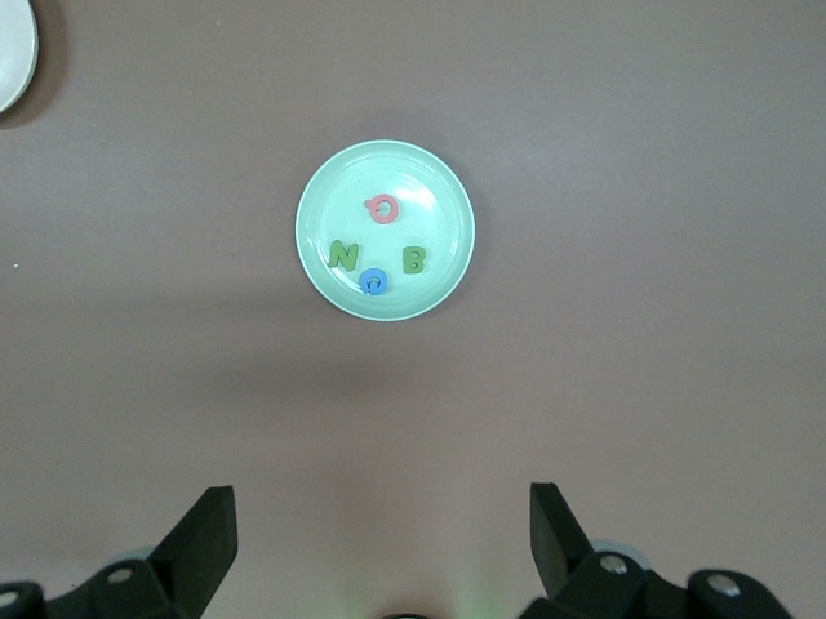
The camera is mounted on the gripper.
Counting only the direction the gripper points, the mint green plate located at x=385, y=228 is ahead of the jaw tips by 42 cm.
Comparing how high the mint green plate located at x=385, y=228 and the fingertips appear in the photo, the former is higher.
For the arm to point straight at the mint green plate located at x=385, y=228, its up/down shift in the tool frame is 11 cm up.
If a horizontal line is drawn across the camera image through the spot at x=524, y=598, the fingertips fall above it.
